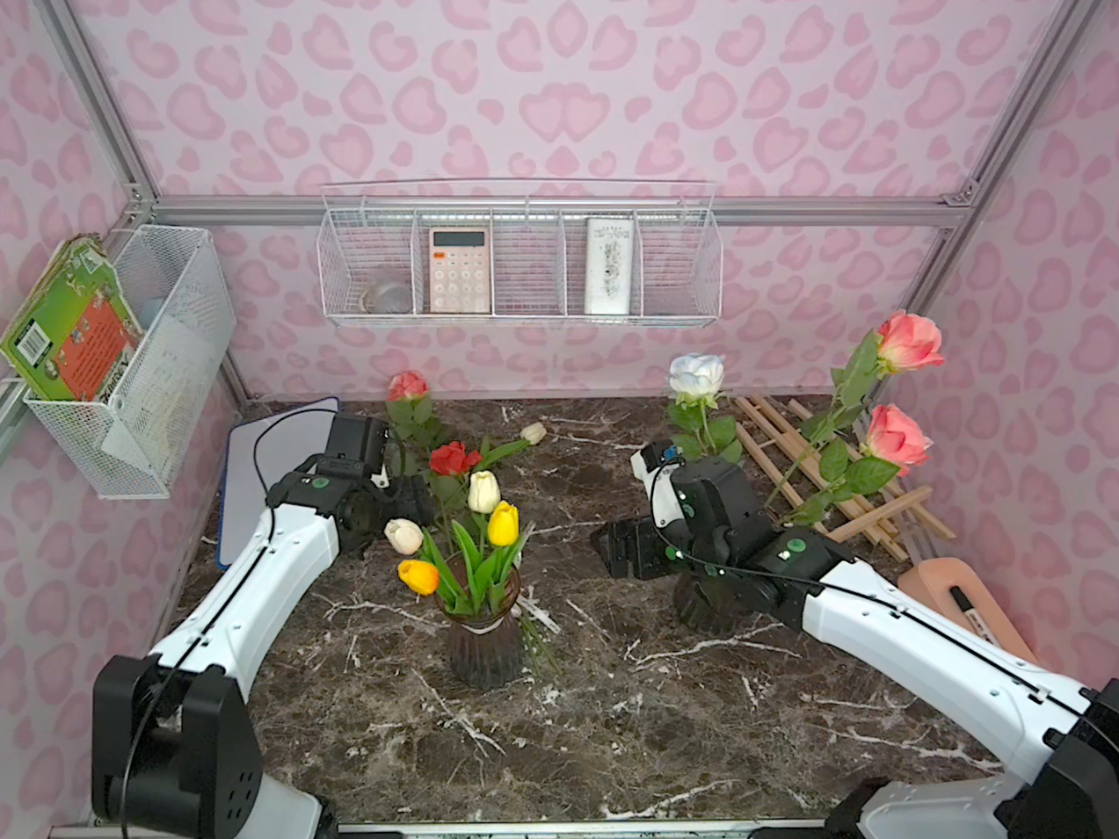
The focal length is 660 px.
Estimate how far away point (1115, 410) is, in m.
0.765
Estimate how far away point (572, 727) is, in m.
0.851
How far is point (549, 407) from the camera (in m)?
1.221
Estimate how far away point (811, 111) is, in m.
0.886
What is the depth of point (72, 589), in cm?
82.2
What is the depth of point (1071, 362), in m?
0.835
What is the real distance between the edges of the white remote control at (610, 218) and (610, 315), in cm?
13.5
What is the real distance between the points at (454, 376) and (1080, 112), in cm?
96.0
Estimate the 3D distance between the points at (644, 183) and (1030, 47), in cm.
49.3
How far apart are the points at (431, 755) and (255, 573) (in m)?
0.438
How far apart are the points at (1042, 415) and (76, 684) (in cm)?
130.3
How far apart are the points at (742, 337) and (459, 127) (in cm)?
60.5
